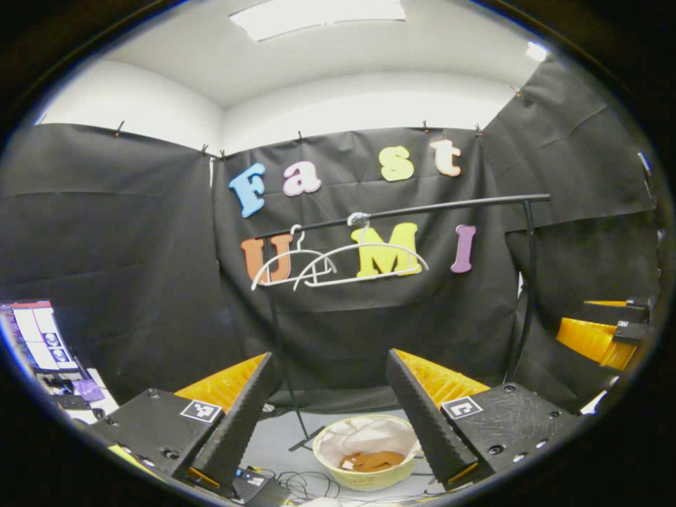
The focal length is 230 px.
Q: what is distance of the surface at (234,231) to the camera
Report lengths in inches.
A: 47.0
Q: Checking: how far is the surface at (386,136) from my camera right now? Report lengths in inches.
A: 44.4
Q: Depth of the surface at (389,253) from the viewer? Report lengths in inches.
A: 43.0
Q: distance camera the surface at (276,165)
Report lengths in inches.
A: 47.5
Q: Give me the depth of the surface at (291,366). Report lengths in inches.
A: 45.9
